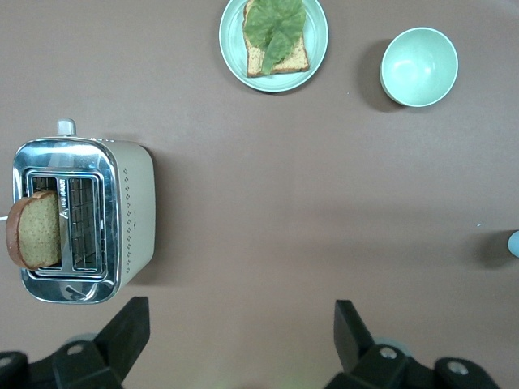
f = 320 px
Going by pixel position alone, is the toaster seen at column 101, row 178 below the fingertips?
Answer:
no
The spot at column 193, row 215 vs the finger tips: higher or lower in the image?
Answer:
higher
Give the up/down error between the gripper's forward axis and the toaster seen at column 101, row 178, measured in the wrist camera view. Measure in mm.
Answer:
up by 65 millimeters
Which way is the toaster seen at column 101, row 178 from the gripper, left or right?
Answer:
left
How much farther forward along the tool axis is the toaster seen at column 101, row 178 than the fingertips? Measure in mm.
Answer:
around 289 millimeters
